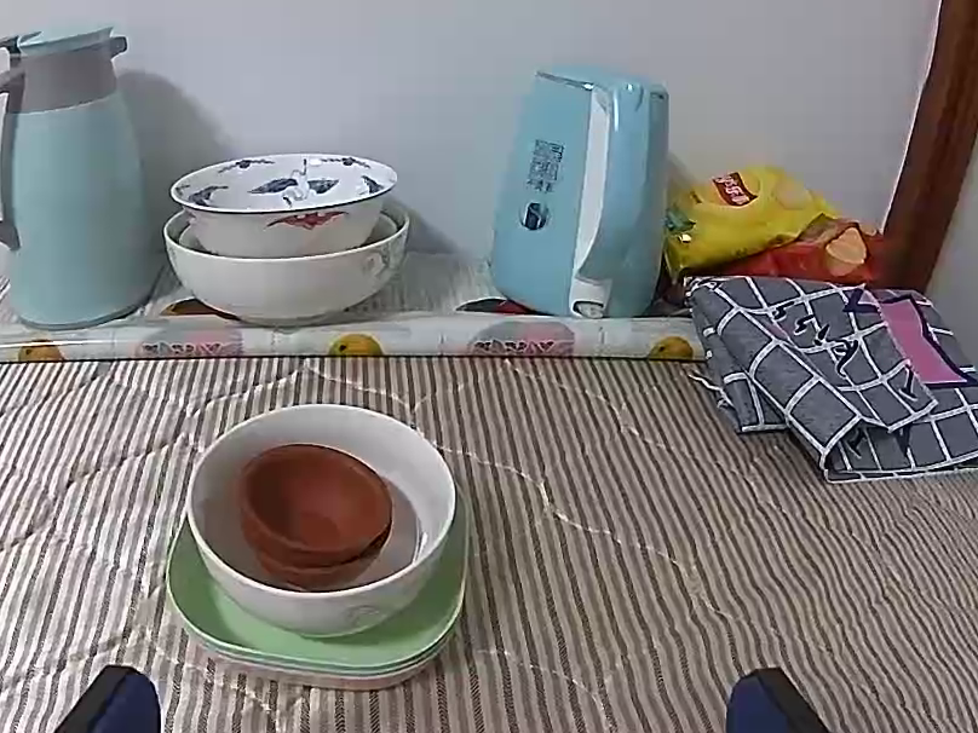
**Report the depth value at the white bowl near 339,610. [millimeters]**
297 mm

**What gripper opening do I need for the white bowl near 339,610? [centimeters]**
11.9 cm

